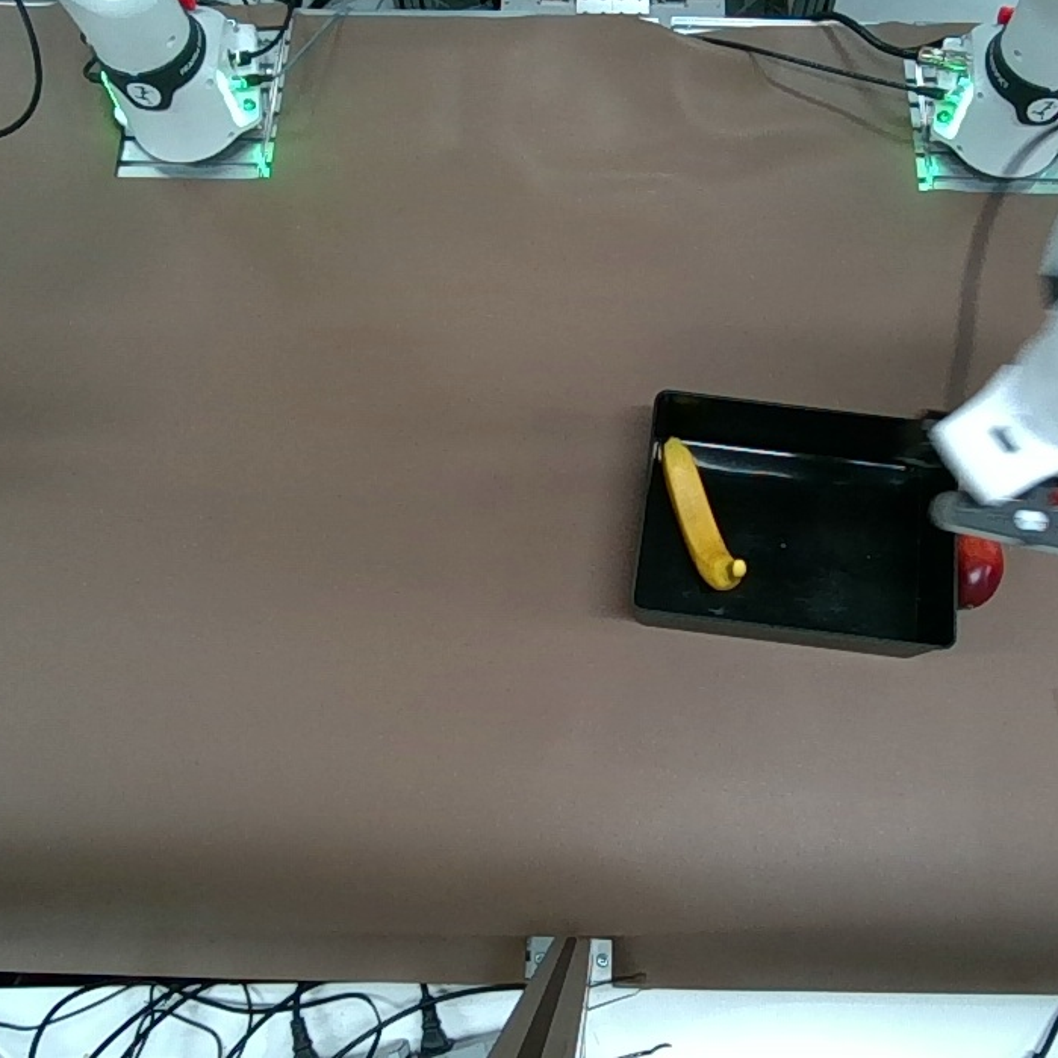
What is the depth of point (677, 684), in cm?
105.5
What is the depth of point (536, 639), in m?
1.069
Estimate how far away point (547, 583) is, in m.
1.087
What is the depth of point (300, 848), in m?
0.999
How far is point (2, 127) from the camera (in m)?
1.280
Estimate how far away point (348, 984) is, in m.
0.962
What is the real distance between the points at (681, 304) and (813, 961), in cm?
73.8
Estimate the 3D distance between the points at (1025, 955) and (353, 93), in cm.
127.4
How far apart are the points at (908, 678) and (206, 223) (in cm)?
99.9
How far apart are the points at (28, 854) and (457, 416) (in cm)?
63.5
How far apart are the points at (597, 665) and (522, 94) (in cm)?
74.9
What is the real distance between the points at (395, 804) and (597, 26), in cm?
101.6
